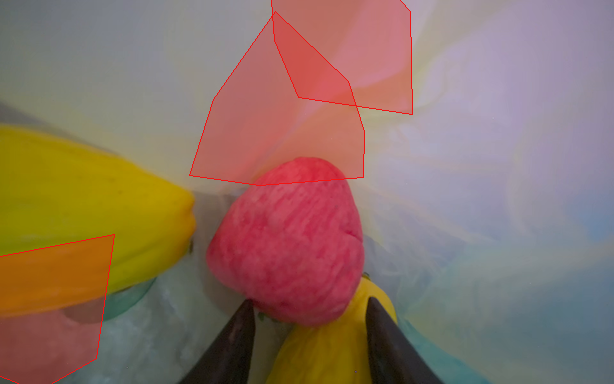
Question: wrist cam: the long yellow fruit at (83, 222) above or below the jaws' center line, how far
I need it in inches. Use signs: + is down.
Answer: -2.0

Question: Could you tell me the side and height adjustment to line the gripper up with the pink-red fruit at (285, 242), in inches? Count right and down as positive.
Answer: -0.3, -1.3

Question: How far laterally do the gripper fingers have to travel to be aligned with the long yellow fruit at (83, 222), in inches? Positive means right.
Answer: -2.5

